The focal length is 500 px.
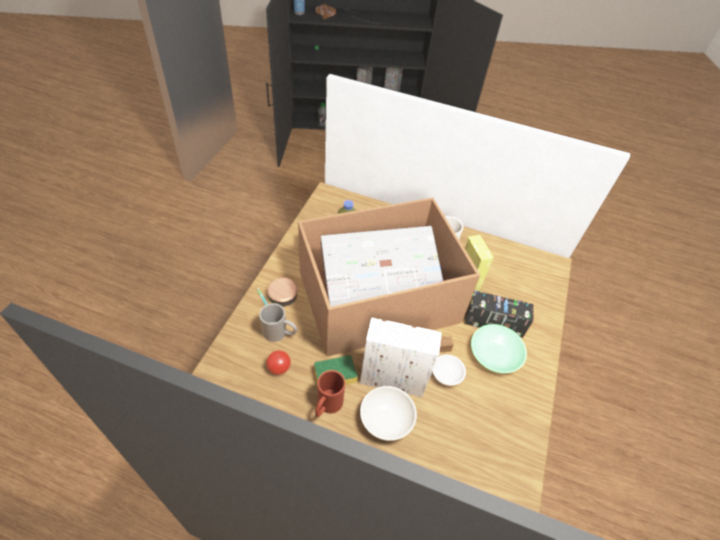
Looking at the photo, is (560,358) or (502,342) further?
(560,358)

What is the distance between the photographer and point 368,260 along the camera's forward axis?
132.0cm

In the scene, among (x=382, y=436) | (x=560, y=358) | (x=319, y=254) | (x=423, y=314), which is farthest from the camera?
(x=560, y=358)

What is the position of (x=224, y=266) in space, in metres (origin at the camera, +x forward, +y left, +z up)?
(2.422, 0.661, 0.015)

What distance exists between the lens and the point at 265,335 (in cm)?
132.7

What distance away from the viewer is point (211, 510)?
118.8 cm

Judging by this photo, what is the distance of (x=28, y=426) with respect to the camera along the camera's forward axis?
187.0 cm

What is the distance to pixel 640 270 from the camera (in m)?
2.601

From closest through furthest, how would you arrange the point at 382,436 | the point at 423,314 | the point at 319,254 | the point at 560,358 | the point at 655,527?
the point at 382,436 → the point at 423,314 → the point at 319,254 → the point at 655,527 → the point at 560,358

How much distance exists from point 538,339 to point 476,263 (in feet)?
0.932

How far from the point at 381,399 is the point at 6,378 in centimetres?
164.6

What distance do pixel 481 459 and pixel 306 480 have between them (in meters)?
0.611

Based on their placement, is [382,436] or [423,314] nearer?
[382,436]

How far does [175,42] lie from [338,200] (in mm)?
1268

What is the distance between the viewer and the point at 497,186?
160.8 centimetres

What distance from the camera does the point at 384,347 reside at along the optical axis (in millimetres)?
1126

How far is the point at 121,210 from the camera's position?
2.616 meters

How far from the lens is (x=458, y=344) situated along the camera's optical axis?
1380mm

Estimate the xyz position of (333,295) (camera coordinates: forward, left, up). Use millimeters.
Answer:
(1275, 68, -66)

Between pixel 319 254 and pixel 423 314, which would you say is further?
pixel 319 254

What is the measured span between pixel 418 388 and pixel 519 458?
0.947ft

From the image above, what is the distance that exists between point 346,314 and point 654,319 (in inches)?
74.79

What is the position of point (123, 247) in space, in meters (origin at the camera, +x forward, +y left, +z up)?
(2.457, 1.170, 0.114)
